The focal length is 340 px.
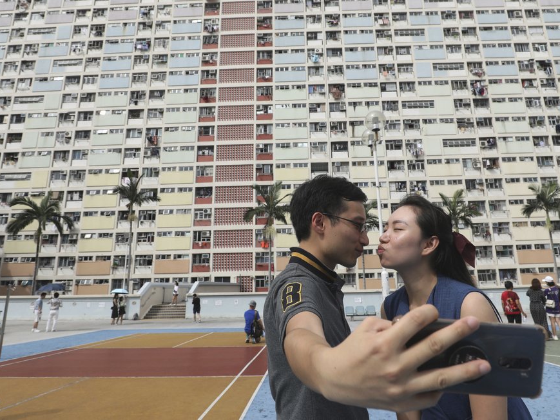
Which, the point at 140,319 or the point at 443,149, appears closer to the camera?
the point at 140,319

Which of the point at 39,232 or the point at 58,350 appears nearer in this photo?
the point at 58,350

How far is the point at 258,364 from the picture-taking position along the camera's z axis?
9064mm

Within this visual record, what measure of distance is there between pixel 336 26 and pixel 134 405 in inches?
1975

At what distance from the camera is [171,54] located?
45.8 m

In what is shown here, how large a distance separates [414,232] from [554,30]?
59.9m

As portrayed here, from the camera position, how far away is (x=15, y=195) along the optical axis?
41.9 meters

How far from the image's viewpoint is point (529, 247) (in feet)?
127

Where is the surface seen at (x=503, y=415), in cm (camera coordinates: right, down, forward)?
(105, 96, 161)

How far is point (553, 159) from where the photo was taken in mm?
41379

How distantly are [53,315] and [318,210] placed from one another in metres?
20.8

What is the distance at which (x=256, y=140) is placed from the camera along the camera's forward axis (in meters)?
42.9

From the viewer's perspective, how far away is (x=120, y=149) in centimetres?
4290

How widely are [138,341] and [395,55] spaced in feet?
149

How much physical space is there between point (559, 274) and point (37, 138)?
209 ft

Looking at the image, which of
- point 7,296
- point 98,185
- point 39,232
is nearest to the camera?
point 7,296

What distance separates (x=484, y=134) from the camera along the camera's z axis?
42.3 m

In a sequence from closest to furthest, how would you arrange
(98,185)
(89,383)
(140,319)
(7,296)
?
(89,383)
(7,296)
(140,319)
(98,185)

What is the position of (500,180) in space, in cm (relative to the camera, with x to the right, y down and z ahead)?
(2649, -361, 4121)

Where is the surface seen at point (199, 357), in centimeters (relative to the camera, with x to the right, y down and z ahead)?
(-240, 441, 1024)

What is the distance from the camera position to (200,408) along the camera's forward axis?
5.59m

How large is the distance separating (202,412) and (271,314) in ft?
15.2

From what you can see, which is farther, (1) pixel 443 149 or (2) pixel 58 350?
(1) pixel 443 149
